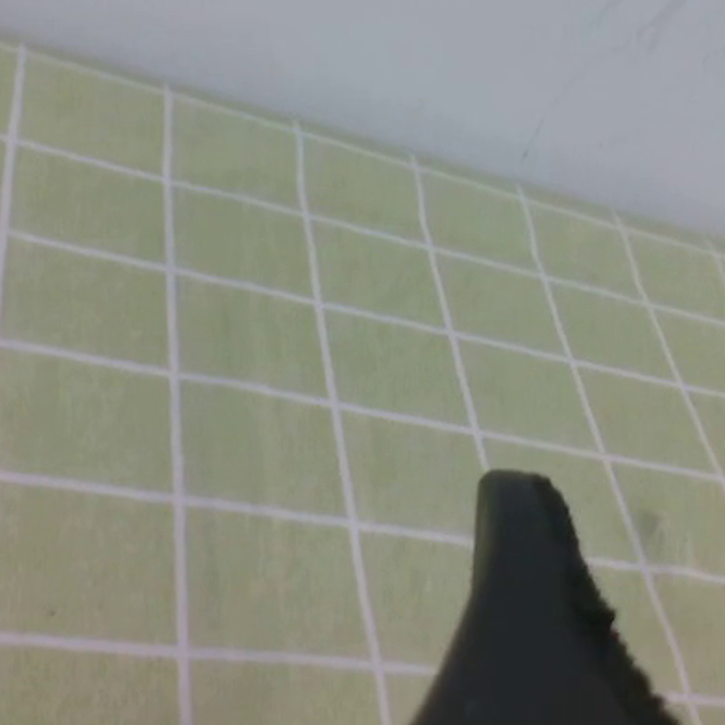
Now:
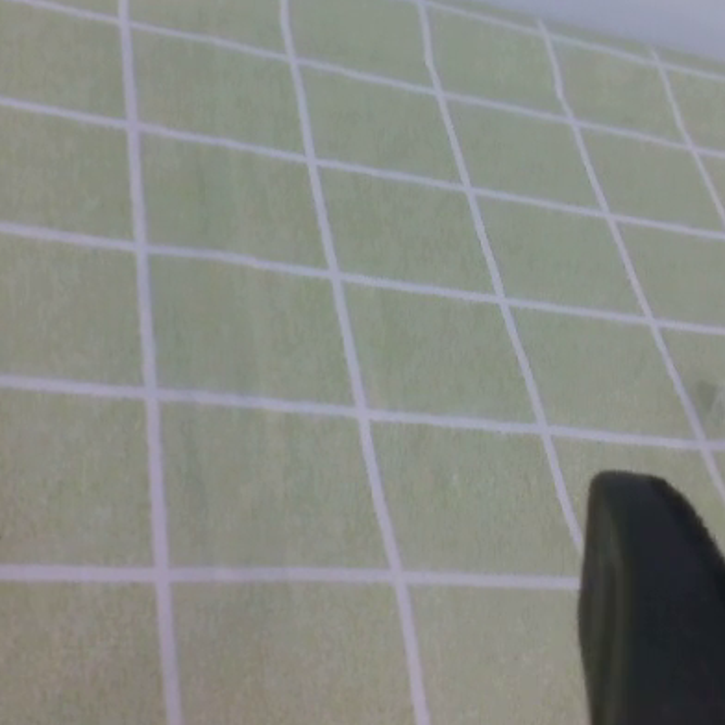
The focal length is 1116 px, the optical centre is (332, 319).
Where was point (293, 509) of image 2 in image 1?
[292, 603]
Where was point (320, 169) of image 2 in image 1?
[326, 311]
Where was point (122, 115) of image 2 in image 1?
[163, 260]
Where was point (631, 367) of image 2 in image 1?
[585, 495]
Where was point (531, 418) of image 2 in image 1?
hidden
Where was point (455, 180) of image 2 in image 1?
[440, 324]
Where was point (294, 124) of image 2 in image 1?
[306, 272]
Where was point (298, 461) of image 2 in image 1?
[298, 562]
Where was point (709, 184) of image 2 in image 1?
[661, 336]
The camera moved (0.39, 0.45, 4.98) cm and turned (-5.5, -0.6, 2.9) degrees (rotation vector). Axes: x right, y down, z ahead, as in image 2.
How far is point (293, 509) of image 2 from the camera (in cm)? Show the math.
Match in image 1: (292, 603)
Lens distortion: small
Without the rotation = (292, 603) rotated by (5.5, 0.6, -2.9) degrees = (316, 493)
Parallax in x = 316 - 293 = 23 px
Pixels from centre = 316 - 332 = -16 px
Depth = (focal length * move right - pixels from centre * move ahead) / parallax = (1116 * 0.39 - (-16) * 4.98) / 23 = (435.24 - (-79.68)) / 23 = 514.92 / 23 = 22.4 cm
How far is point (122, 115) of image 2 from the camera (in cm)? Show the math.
Match in image 1: (163, 260)
Lens distortion: small
Without the rotation = (163, 260) rotated by (5.5, 0.6, -2.9) degrees = (168, 160)
Parallax in x = 168 - 122 = 46 px
Pixels from centre = 168 - 332 = -164 px
Depth = (focal length * move right - pixels from centre * move ahead) / parallax = (1116 * 0.39 - (-164) * 4.98) / 46 = (435.24 - (-816.72)) / 46 = 1251.96 / 46 = 27.2 cm
